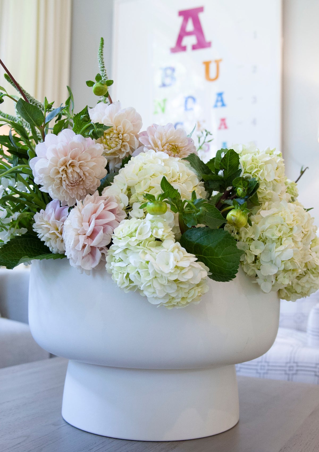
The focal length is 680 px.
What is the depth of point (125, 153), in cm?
98.5
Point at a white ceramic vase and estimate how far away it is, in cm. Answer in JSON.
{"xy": [148, 353], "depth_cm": 88.6}
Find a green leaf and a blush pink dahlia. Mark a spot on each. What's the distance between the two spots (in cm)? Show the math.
Green leaf: at (214, 251), depth ≈ 84.8 cm
Blush pink dahlia: at (91, 229), depth ≈ 86.0 cm
Offset across the image ≈ 15.7 cm
Depth offset = 86.0 - 84.8 = 1.2 cm
Distance = sqrt(offset across the image^2 + depth offset^2) = sqrt(15.7^2 + 1.2^2) = 15.7 cm
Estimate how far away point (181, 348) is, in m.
0.886
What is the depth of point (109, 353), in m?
0.898
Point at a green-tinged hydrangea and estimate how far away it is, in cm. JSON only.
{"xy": [155, 264], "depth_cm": 80.0}
